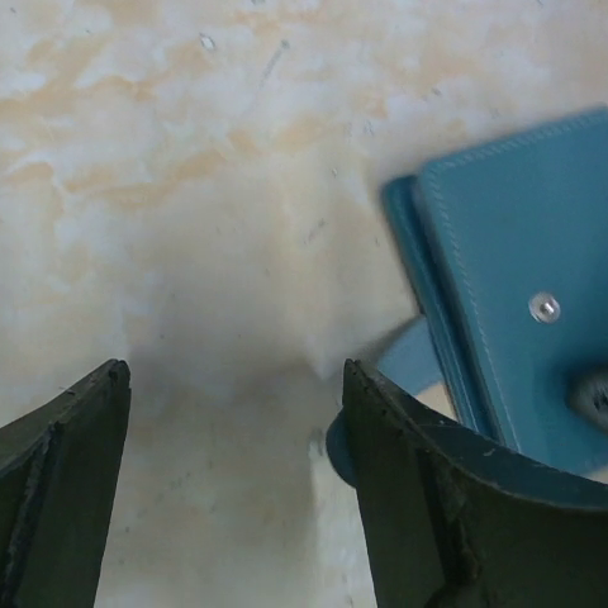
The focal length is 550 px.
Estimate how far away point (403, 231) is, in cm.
16.6
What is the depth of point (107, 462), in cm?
12.4
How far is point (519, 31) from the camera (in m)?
0.194
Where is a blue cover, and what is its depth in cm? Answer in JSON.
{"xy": [522, 222], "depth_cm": 15.9}
